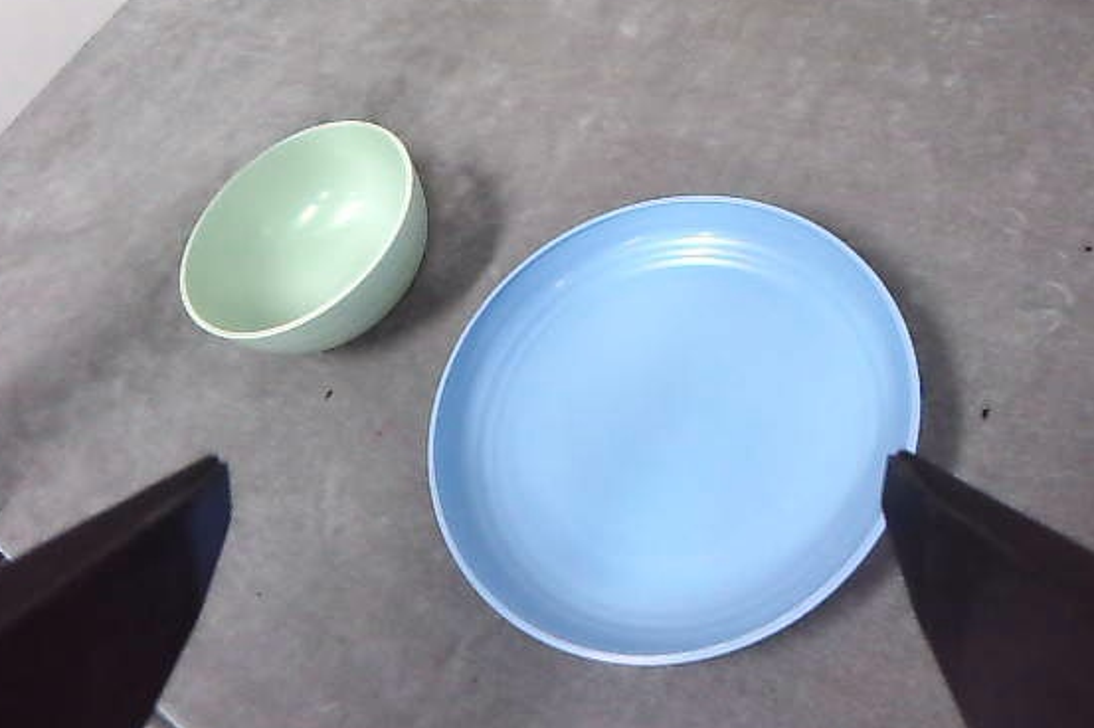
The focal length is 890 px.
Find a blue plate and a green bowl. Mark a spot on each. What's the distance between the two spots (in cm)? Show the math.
Blue plate: at (673, 404), depth ≈ 37.2 cm
Green bowl: at (305, 250), depth ≈ 52.6 cm
Offset in the image plane ≈ 20.8 cm
Depth offset = 52.6 − 37.2 = 15.4 cm
Total distance = √(offset in the image plane² + depth offset²) = √(20.8² + 15.4²) = 25.9 cm
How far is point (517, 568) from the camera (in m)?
0.350
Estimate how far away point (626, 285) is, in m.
0.412
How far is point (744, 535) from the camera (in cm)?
33.3
